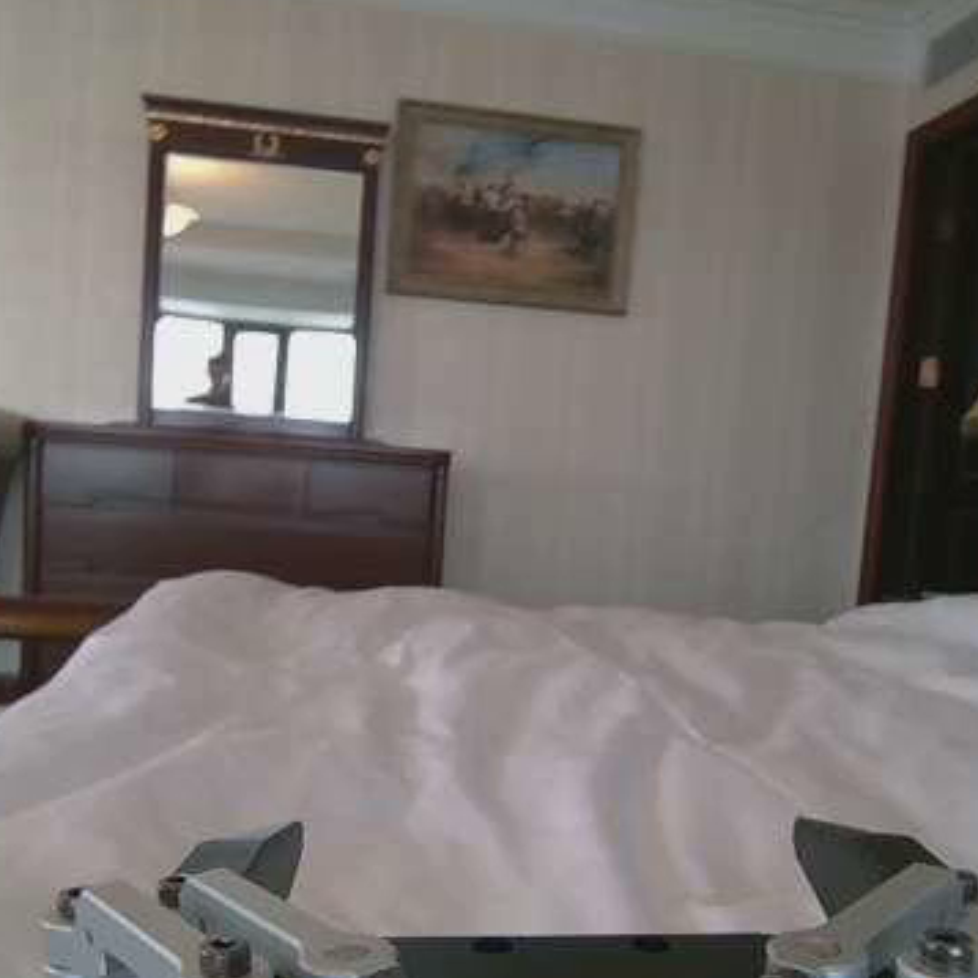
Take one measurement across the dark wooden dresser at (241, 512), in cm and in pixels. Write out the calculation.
Actual span ~ 113.2 cm
Endpoints: (26, 512), (442, 512)
Apparent span = 442 - 26 = 416 px
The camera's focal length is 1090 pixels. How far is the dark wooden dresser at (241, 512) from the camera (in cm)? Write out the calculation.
Depth = focal length * actual span / apparent span = 1090 * 113.2 / 416 = 296.6 cm
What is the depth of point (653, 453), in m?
3.698
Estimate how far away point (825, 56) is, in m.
3.656
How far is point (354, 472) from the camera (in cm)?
303.6
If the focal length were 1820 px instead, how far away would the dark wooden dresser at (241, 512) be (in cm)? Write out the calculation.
Depth = focal length * actual span / apparent span = 1820 * 113.2 / 416 = 495.2 cm
